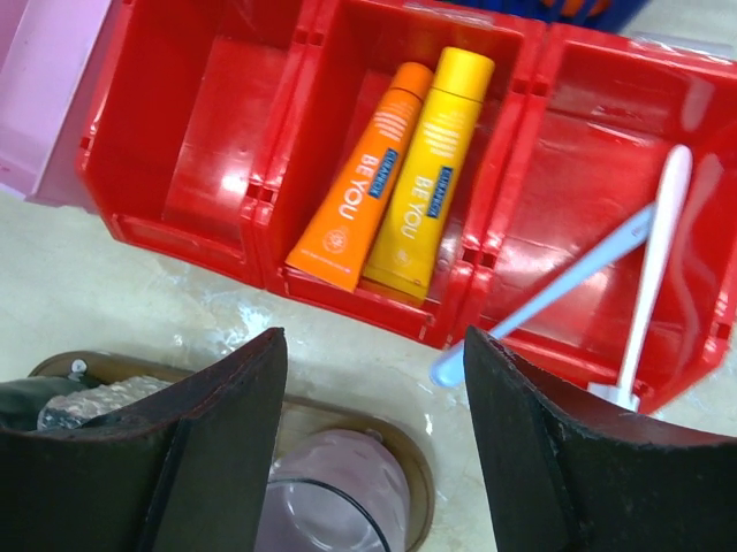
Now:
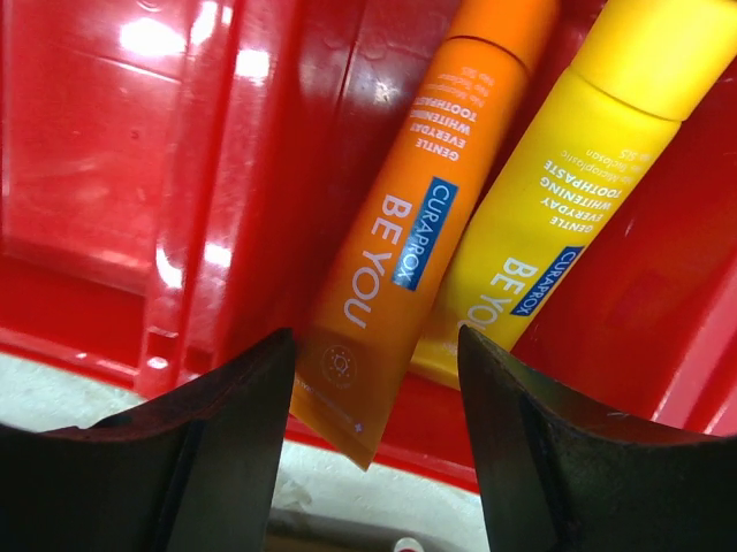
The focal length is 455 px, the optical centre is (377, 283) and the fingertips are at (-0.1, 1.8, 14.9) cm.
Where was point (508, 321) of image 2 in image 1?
[427, 222]
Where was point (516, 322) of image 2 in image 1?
[432, 223]
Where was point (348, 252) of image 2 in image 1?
[341, 181]
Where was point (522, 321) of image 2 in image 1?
[435, 223]
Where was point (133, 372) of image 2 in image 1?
[232, 252]
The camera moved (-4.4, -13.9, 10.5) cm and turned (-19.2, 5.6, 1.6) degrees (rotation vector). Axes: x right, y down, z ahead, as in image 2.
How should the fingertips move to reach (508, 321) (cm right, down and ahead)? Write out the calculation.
In image 1: (427, 222)
Lens distortion: small
Without the rotation = (427, 222) rotated by (19.2, -5.6, -1.6) degrees = (381, 53)
Parallax in y = 53 - 321 = -268 px
Pixels from centre = 53 - 283 = -230 px
Depth = (focal length · move down - pixels from centre · move ahead) / parallax = (455 · (-13.9) - (-230) · 10.5) / (-268) = (-6324.5 - (-2415)) / (-268) = -3909.5 / (-268) = 14.6 cm
Right of the camera = (x - centre x) · depth / focal length = (508 - 377) · 14.6 / 455 = 4.2 cm
Down from the camera = (y - centre y) · depth / focal length = (321 - 283) · 14.6 / 455 = 1.2 cm
Offset = (right, down, depth) - fingertips = (4.2, 1.2, 14.6) - (-0.1, 1.8, 14.9) = (4.3, -0.6, -0.3) cm
Between the fingers? maybe
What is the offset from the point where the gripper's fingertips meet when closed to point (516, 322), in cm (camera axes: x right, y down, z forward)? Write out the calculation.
In image 1: (432, 223)
Lens distortion: small
Without the rotation = (432, 223) rotated by (19.2, -5.6, -1.6) degrees = (386, 54)
Parallax in y = 54 - 322 = -268 px
Pixels from centre = 54 - 283 = -229 px
Depth = (focal length · move down - pixels from centre · move ahead) / parallax = (455 · (-13.9) - (-229) · 10.5) / (-268) = (-6324.5 - (-2404.5)) / (-268) = -3920 / (-268) = 14.6 cm
Right of the camera = (x - centre x) · depth / focal length = (516 - 377) · 14.6 / 455 = 4.5 cm
Down from the camera = (y - centre y) · depth / focal length = (322 - 283) · 14.6 / 455 = 1.3 cm
Offset = (right, down, depth) - fingertips = (4.5, 1.3, 14.6) - (-0.1, 1.8, 14.9) = (4.6, -0.5, -0.3) cm
Between the fingers? maybe
